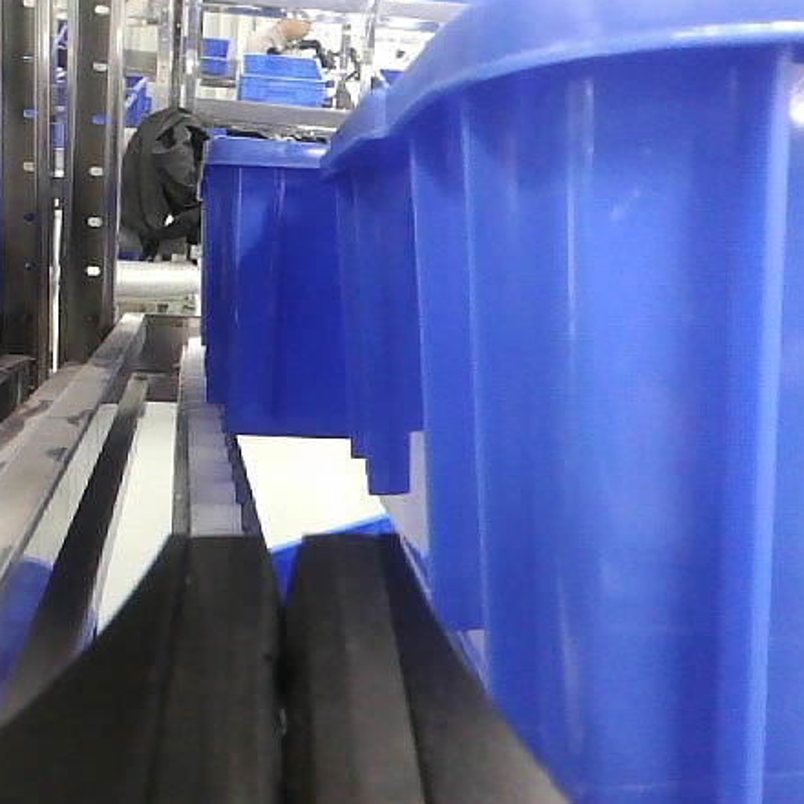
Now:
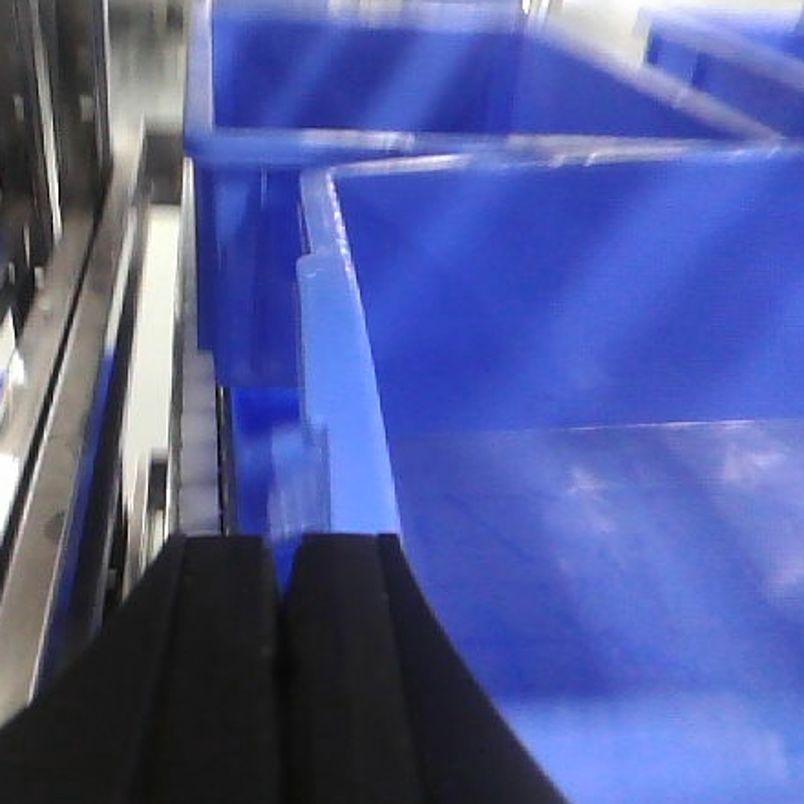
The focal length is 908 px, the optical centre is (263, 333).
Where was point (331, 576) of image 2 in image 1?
on the gripper
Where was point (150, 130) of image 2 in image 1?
[154, 314]
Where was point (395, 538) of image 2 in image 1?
on the gripper
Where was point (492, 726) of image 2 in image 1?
on the gripper
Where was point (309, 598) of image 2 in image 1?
on the gripper
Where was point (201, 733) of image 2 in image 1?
on the gripper
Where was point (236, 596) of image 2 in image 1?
on the gripper
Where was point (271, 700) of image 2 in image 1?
on the gripper
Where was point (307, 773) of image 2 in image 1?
on the gripper
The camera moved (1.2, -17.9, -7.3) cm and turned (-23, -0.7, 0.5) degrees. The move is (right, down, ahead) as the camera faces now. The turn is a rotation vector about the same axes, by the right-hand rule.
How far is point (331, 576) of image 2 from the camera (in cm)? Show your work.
Same point in image 1: it moves with the camera, so can't triangulate
Depth ≈ 10.4 cm
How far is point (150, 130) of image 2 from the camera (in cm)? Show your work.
Same point in image 1: (154, 314)
Lens distortion: small
Without the rotation = (154, 314) rotated by (23, 0.7, -0.5) degrees = (154, -74)
Disparity in y = -74 - 130 = -204 px
Pixels from centre = -74 - 333 = -407 px
Depth = (focal length * move down - pixels from centre * move ahead) / disparity = (908 * (-17.9) - (-407) * (-7.3)) / (-204) = (-16253.2 - 2971.1) / (-204) = -19224.3 / (-204) = 94.2 cm
